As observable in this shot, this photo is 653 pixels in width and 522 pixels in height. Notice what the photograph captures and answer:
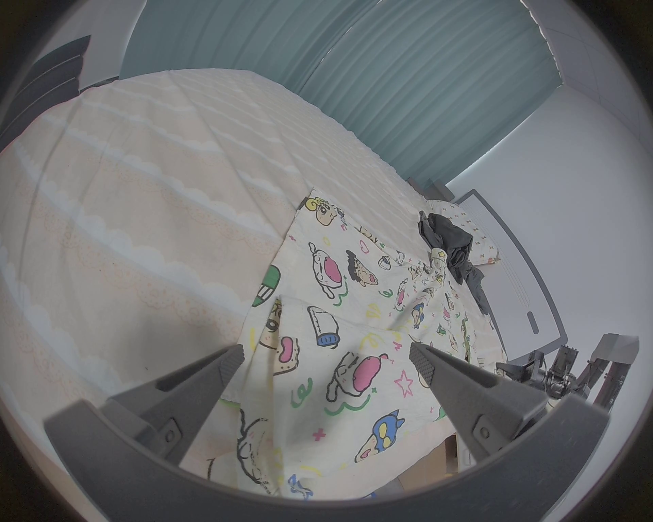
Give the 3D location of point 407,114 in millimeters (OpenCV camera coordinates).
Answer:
(668, -1187, 1089)

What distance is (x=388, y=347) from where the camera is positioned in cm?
14.2

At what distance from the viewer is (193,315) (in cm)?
9.0

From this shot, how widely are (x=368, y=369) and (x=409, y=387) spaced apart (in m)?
0.058

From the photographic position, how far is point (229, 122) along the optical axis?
0.772 ft

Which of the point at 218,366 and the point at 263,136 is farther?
the point at 263,136

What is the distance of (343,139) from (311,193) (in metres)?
0.666

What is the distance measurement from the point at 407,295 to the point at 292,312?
0.682ft

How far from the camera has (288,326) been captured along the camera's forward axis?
0.108m

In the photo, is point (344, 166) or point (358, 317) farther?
point (344, 166)

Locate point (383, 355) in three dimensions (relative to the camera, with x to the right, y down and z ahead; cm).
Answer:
(4.9, 8.0, 13.4)

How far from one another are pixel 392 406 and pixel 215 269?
0.174m

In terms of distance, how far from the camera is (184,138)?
15.2cm

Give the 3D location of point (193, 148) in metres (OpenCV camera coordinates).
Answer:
(-0.154, -0.132, 0.153)

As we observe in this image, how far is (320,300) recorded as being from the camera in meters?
0.155

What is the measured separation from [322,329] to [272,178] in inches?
7.77

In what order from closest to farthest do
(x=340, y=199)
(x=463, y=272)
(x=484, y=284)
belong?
(x=340, y=199) → (x=463, y=272) → (x=484, y=284)

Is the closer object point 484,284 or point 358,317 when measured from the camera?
point 358,317

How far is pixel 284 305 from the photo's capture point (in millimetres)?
120

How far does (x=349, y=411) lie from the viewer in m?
0.094

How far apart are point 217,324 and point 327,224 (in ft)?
0.539

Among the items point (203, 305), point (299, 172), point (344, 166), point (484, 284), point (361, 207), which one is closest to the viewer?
point (203, 305)

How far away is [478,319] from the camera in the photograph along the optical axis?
597 mm
